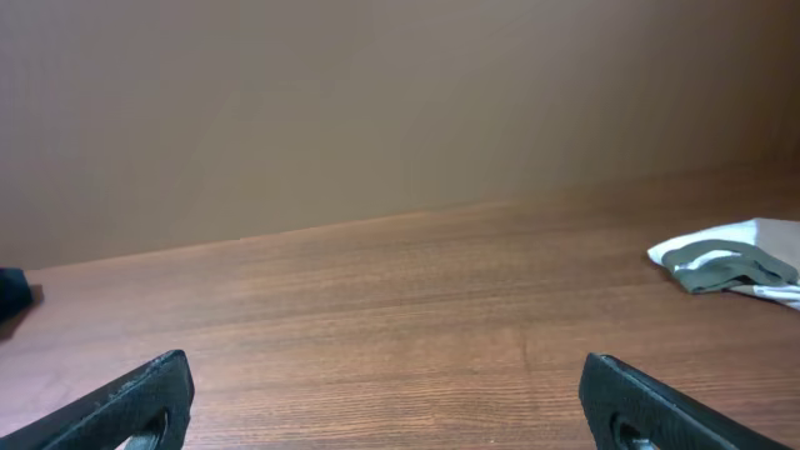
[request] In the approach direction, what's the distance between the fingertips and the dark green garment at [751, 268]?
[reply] Approximately 22.2cm.
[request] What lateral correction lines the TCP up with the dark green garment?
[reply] Right: 29.8cm.
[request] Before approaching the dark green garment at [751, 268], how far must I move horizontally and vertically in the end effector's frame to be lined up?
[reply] Right: 29.8cm and down: 10.3cm.
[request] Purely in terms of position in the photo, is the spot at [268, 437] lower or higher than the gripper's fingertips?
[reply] Lower.
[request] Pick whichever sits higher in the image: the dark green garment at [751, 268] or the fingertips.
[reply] The dark green garment at [751, 268].
